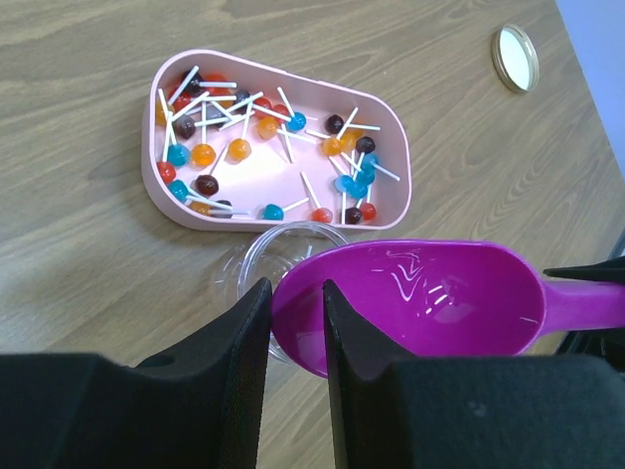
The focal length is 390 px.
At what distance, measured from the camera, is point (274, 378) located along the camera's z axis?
0.267m

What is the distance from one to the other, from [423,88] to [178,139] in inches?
10.25

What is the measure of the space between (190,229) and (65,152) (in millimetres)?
81

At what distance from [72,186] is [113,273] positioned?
5.4cm

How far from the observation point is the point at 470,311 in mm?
185

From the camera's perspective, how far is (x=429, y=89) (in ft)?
1.300

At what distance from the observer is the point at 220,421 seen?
65mm

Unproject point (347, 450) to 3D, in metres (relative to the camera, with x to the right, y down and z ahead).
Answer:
(0.006, 0.038, 0.067)

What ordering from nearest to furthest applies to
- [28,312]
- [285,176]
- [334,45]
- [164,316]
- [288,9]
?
[28,312] < [164,316] < [285,176] < [288,9] < [334,45]

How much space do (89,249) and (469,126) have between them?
385 millimetres

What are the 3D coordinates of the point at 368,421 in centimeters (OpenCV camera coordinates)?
(0.7, 2.4, 5.0)

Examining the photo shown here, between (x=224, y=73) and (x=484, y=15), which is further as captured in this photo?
(x=484, y=15)

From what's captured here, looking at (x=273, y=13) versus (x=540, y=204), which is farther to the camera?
(x=540, y=204)

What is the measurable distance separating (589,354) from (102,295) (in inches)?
21.95

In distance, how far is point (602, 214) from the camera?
0.578m

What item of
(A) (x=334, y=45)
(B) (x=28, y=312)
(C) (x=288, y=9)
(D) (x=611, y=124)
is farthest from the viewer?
(D) (x=611, y=124)

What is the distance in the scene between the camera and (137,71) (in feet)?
0.801

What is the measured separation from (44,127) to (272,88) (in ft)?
0.453

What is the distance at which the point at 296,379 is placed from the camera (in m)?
0.276

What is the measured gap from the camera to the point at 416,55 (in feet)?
1.288

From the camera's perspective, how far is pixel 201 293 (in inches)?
9.75

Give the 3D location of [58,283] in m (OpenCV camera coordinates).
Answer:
(-0.137, 0.026, 0.207)

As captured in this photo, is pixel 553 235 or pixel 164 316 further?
pixel 553 235
